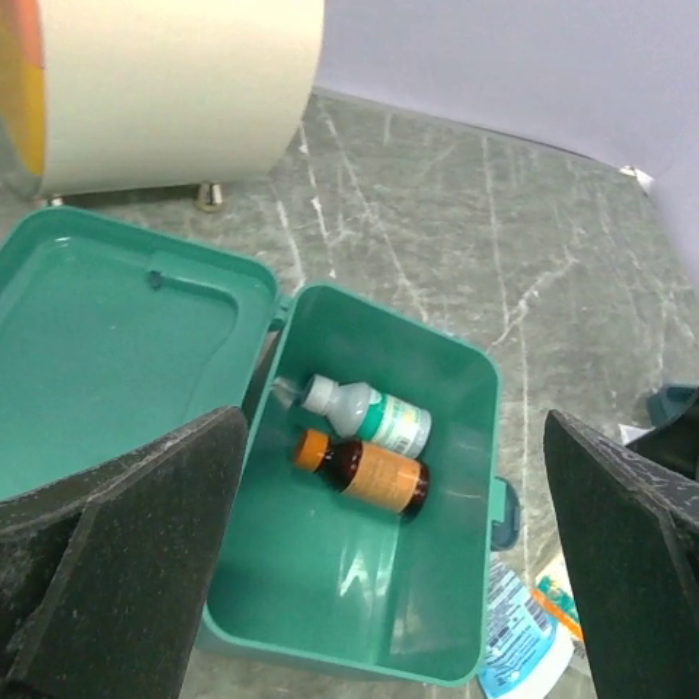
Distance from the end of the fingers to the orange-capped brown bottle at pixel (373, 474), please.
275 mm
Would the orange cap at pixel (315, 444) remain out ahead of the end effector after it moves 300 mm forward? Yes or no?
no
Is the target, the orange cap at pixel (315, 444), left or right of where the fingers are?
left
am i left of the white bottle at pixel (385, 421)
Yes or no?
no
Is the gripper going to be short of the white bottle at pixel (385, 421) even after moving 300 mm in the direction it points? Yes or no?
no
